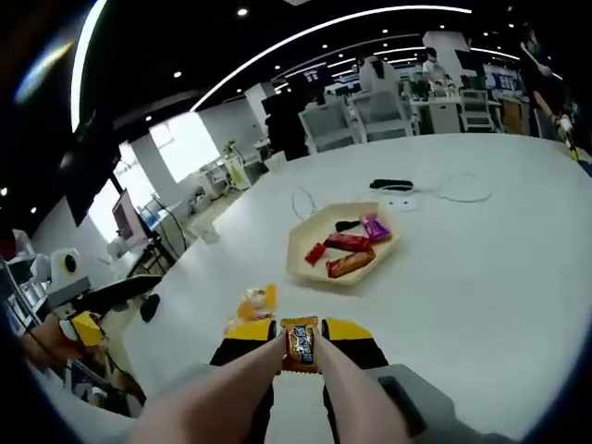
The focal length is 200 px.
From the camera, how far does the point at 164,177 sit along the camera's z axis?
3.767 meters

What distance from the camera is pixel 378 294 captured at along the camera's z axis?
0.245 meters

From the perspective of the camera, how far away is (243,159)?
3.503 meters

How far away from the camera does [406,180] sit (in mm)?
417

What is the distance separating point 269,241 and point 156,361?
0.402 m

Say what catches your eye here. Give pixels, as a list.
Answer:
- white table [481,278]
- orange-wrapped candy [299,344]

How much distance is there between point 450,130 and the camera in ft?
5.406

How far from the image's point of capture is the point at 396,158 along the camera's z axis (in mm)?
579

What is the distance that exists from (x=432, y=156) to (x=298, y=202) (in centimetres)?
46.9

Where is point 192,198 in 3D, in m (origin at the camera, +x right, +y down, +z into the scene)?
(-2.694, -0.789, 4.421)

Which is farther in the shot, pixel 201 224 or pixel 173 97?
pixel 173 97

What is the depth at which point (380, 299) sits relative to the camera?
9.36 inches

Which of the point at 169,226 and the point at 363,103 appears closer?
the point at 363,103

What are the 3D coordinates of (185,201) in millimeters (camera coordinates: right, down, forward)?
(-2823, -704, 4262)

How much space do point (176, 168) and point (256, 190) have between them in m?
4.450

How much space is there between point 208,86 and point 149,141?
193.3 cm

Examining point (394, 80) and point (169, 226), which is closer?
point (394, 80)

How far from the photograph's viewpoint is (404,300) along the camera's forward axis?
0.218 meters
